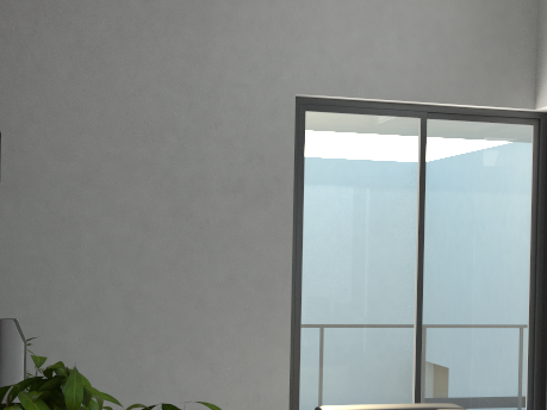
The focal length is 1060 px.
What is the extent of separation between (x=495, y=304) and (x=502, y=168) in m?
1.04

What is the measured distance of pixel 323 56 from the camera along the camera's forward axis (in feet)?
24.8

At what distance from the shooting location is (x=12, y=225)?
7094mm

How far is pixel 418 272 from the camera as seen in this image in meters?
7.76

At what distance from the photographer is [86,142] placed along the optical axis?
7.21 meters

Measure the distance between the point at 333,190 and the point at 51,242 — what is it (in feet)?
6.55

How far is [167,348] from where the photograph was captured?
23.8 feet

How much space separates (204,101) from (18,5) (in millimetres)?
1348

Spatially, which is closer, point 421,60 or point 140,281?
point 140,281

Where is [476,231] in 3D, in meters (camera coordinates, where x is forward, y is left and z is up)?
(7.90, -1.53, -0.20)

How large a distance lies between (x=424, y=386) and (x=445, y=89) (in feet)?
7.23

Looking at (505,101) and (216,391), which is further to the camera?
(505,101)

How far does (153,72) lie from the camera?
7.32m

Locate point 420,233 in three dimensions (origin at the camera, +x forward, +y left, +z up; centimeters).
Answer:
(777, -109, -21)

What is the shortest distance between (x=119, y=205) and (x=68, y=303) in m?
0.74

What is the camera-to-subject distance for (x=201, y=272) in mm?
7336

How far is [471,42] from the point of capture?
25.6ft

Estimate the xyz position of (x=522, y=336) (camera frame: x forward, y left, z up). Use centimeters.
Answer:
(794, -191, -101)

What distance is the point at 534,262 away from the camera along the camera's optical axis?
7.98m

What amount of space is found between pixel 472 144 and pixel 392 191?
74 centimetres

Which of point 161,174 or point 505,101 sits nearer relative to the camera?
point 161,174
